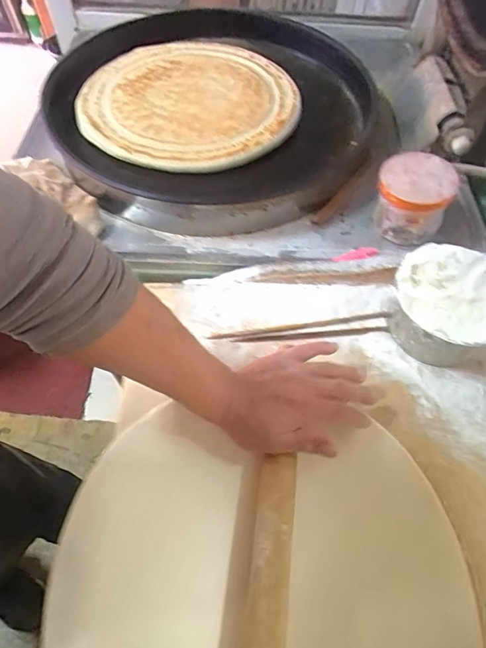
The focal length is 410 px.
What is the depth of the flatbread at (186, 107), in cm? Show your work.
Edge pixels: (74, 107), (301, 107)
True size ~ 39.6 cm
Apparent size = 301 - 74 = 227 px
Depth = focal length * true size / apparent size = 410 * 39.6 / 227 = 71.5 cm
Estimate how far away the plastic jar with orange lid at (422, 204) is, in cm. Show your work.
Edge pixels: (415, 151), (415, 245)
True size ~ 13.1 cm
Apparent size = 245 - 151 = 94 px
Depth = focal length * true size / apparent size = 410 * 13.1 / 94 = 57.1 cm
